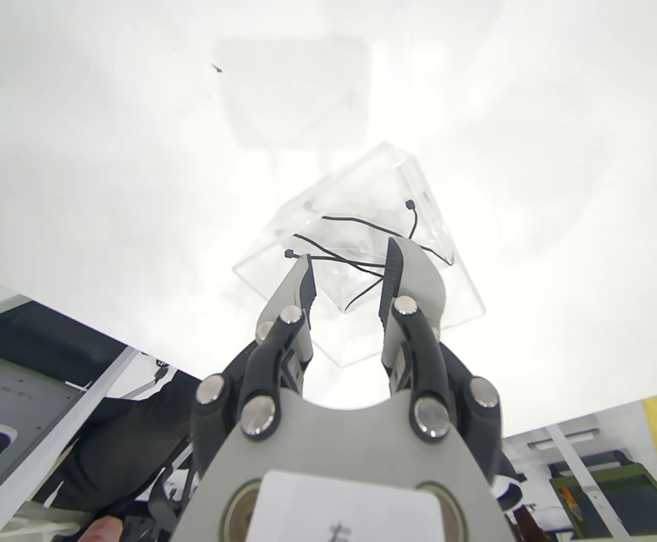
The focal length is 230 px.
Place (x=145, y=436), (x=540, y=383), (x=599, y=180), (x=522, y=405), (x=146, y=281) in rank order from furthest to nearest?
(x=145, y=436), (x=522, y=405), (x=540, y=383), (x=146, y=281), (x=599, y=180)

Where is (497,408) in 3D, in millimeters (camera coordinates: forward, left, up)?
(63, -41, -43)

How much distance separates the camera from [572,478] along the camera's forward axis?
71.28 inches

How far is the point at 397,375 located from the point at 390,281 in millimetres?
39

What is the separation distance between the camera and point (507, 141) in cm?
11.3

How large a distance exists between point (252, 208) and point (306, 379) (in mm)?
178

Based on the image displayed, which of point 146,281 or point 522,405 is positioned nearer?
point 146,281

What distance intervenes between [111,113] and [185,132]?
3.4 centimetres

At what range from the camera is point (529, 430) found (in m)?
0.27

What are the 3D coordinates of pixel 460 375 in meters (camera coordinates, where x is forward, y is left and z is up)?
(0.071, -0.035, -0.038)

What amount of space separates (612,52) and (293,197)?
6.08 inches

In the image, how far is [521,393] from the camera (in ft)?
0.76

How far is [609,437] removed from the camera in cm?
165.1

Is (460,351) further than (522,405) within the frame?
No

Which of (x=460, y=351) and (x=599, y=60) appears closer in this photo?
(x=599, y=60)

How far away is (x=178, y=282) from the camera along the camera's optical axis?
0.540 feet

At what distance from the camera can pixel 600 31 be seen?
9.1cm

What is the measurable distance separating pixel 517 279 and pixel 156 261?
248 mm

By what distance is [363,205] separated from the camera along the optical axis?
0.433 ft

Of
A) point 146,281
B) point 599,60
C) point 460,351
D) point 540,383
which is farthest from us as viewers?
point 540,383

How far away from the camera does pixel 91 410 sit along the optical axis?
0.37 meters

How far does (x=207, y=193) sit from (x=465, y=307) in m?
0.19

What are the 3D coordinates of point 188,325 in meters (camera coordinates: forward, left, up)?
(0.188, 0.133, -0.059)
